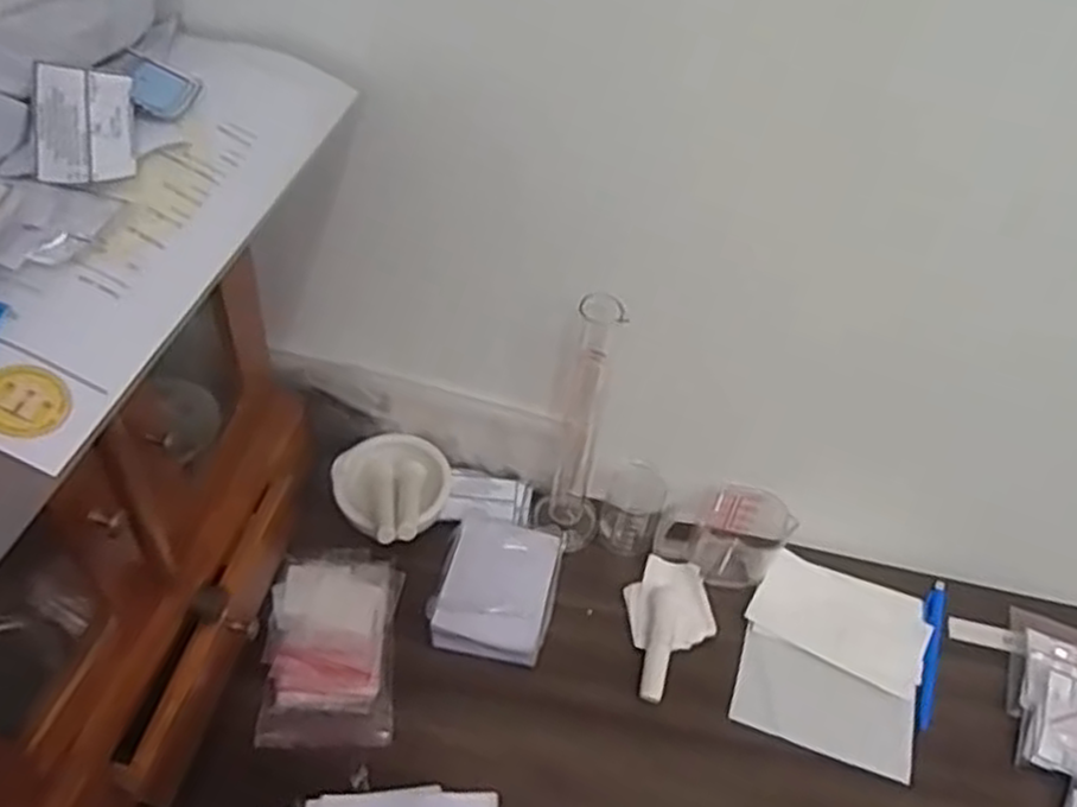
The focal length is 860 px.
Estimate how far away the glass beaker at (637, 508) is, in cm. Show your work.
Endpoints: (647, 464), (614, 553)
Actual span ≈ 8.4 cm
Span in pixels = √((647 − 614)² + (553 − 464)²) = 95 px
Distance from the camera = focal length × actual span / span in pixels = 860 × 8.4 / 95 = 76.0 cm
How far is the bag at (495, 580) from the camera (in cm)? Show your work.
Endpoints: (509, 522), (476, 656)
Actual span ≈ 11.5 cm
Span in pixels = √((509 − 476)² + (656 − 522)²) = 138 px
Distance from the camera = focal length × actual span / span in pixels = 860 × 11.5 / 138 = 71.7 cm
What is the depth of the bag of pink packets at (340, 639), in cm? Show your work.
Endpoints: (328, 552), (328, 748)
Actual span ≈ 15.7 cm
Span in pixels = 748 − 552 = 196 px
Distance from the camera = focal length × actual span / span in pixels = 860 × 15.7 / 196 = 68.9 cm
